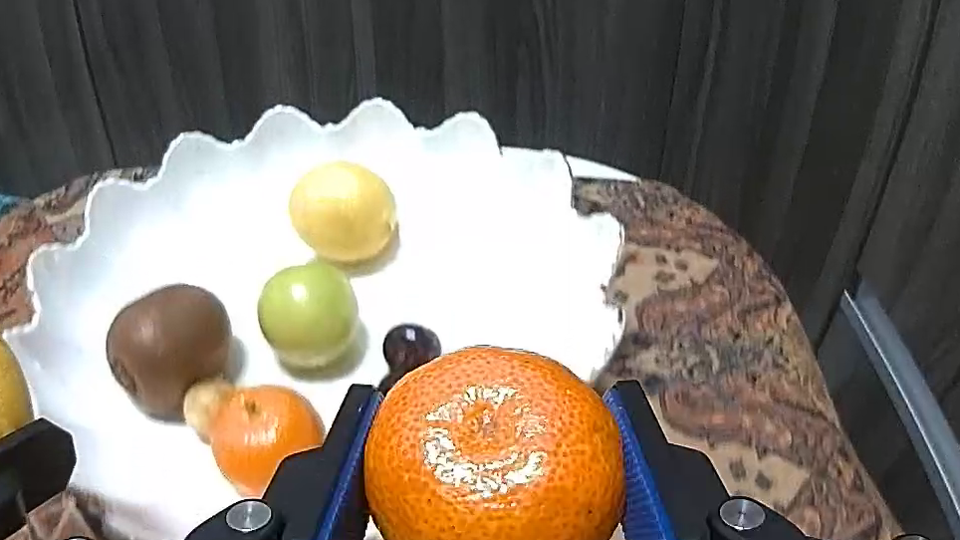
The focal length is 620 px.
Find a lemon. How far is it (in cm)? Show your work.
Position in the image: (342, 204)
Opposite edges: (306, 173), (382, 250)
Apparent size = √((382 - 306)² + (250 - 173)²) = 108 px
Actual size ≈ 5.8 cm
Distance from the camera = focal length × actual size / apparent size = 620 × 5.8 / 108 = 33.3 cm
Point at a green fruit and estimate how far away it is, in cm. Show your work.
Position in the image: (309, 304)
Opposite edges: (295, 266), (321, 367)
Apparent size = √((321 - 295)² + (367 - 266)²) = 104 px
Actual size ≈ 4.7 cm
Distance from the camera = focal length × actual size / apparent size = 620 × 4.7 / 104 = 28.0 cm
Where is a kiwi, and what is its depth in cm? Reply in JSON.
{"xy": [170, 340], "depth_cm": 23.4}
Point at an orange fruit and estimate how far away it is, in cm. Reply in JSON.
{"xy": [496, 488], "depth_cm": 8.5}
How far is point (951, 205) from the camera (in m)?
0.300
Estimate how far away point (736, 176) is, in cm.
64.9
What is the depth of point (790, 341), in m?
0.299
